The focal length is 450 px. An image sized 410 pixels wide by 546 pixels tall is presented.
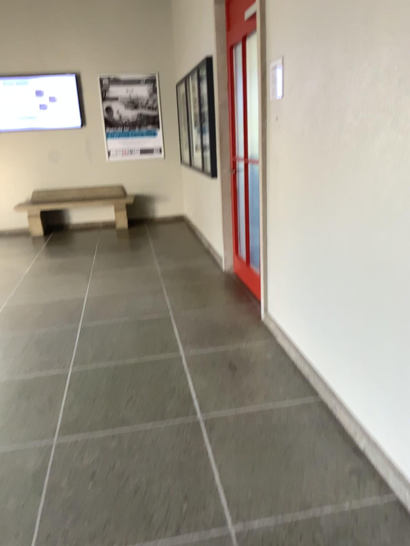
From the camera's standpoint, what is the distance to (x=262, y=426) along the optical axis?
7.06 feet

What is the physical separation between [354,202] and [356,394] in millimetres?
843

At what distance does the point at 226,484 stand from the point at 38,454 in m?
0.88

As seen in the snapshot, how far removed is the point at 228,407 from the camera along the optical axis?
2.32 m

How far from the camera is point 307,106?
2203mm

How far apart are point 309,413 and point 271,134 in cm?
162

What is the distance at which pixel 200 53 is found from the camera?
4375 millimetres

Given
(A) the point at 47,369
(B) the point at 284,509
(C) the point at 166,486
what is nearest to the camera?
(B) the point at 284,509

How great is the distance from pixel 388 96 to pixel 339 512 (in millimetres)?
1487

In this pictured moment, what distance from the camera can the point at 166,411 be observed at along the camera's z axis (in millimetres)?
2312

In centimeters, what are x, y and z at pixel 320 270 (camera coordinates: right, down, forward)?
(57, 0, 226)

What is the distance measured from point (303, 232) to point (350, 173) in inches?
24.1

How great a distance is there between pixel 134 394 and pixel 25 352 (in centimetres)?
100

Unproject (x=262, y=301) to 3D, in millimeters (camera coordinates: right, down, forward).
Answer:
(404, 209, 3223)

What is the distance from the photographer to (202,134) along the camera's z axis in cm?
470

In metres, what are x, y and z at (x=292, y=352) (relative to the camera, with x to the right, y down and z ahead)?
(0.53, 0.50, 2.80)

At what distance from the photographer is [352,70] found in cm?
176

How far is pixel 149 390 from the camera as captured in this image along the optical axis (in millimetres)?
2512

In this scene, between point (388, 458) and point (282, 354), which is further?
point (282, 354)

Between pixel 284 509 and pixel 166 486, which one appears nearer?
pixel 284 509

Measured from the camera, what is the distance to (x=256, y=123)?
3.32 meters

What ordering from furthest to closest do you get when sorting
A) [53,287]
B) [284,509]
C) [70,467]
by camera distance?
[53,287]
[70,467]
[284,509]
